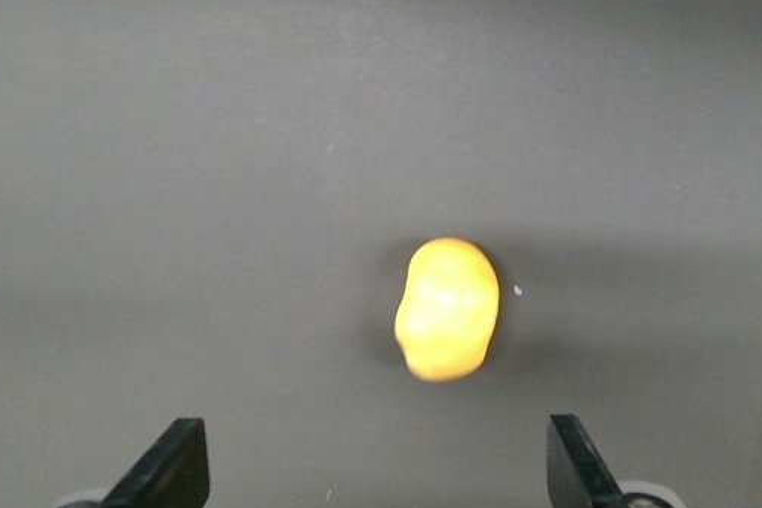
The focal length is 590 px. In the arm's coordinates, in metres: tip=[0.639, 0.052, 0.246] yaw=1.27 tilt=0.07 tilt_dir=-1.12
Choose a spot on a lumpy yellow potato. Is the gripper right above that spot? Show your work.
Lumpy yellow potato: at (446, 317)
Where the gripper would land: (417, 286)
Error right in the image ≈ 0.018 m
Error up in the image ≈ -0.018 m
Image right, in the arm's axes = (cos(yaw), sin(yaw)) = (cos(1.27), sin(1.27)) = (0.296, 0.955)
Image up, in the arm's axes = (-sin(yaw), cos(yaw)) = (-0.955, 0.296)
Move = error right * image right + error up * image up = 0.018 * (0.296, 0.955) + (-0.018) * (-0.955, 0.296) = (0.023, 0.012) m
New position = tip + move = (0.639, 0.052) + (0.023, 0.012) = (0.662, 0.064) m
Distance to move = sqrt(0.023^2 + 0.012^2) = 0.026 m
Lined up (within 0.02 m)? 0.026 >= 0.02, so no
